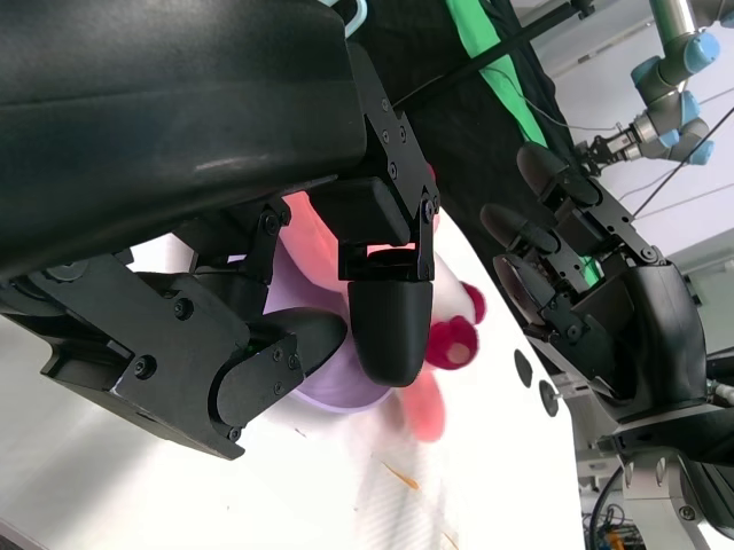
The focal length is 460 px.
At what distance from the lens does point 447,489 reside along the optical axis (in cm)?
36.2

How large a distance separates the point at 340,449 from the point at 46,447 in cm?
16.0

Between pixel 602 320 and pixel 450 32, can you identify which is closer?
pixel 602 320

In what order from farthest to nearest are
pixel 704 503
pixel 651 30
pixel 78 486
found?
pixel 651 30 > pixel 704 503 > pixel 78 486

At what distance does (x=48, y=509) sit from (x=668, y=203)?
224.0cm

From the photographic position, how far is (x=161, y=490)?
182 millimetres

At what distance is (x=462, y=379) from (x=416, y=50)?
61.1 cm

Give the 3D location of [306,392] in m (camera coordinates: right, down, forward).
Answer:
(-0.039, 0.068, 0.265)

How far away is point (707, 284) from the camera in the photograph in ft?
4.259

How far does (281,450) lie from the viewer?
240 millimetres

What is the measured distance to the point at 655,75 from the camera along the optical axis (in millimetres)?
1078

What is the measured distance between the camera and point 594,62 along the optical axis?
1691 mm

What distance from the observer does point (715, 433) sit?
0.677 feet

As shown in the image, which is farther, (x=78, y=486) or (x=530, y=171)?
(x=530, y=171)

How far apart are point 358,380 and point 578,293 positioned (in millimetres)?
151

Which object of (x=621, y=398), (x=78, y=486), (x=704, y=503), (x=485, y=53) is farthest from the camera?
(x=485, y=53)

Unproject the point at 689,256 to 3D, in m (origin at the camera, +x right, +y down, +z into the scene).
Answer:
(0.987, -0.059, 1.403)

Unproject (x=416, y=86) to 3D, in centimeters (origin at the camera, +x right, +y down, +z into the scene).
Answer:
(8.1, -34.9, 83.7)

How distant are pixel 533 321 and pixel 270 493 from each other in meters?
0.160

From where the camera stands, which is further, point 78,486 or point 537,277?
point 537,277

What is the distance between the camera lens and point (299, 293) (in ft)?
0.965

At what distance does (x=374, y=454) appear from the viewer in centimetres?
30.3

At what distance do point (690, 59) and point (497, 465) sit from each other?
3.472 feet
